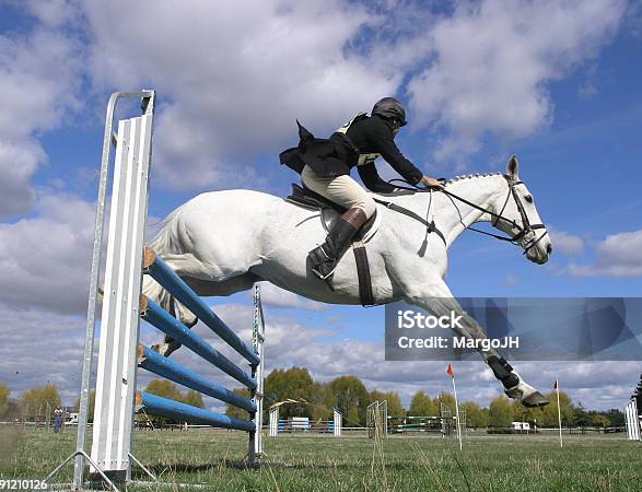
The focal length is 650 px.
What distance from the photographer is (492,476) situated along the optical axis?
4219 mm

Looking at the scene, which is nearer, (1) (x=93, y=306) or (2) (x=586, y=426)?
(1) (x=93, y=306)

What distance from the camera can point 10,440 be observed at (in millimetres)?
2208

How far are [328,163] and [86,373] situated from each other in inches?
109

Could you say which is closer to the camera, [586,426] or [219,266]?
[219,266]

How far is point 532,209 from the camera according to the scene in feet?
20.5

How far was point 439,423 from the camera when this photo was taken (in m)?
42.2

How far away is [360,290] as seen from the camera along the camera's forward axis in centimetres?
523

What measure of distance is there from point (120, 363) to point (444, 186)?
3.46m

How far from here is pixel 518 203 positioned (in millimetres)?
6179

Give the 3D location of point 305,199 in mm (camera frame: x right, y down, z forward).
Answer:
(-128, -390, 5437)

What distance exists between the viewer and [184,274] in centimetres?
527

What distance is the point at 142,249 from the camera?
372cm

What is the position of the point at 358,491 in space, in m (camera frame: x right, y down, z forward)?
(0.18, 1.16, 3.07)

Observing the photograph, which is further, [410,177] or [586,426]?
[586,426]

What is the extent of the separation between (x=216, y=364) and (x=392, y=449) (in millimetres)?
7799

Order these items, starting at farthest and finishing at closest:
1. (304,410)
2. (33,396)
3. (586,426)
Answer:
(304,410) → (586,426) → (33,396)

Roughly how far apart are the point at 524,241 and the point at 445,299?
4.97 ft

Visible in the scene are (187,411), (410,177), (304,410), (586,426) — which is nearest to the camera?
(187,411)

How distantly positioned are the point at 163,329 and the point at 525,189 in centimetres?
381

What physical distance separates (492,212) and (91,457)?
423 cm

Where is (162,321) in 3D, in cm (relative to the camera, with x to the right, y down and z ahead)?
(-98, 47, 402)

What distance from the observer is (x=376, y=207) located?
213 inches
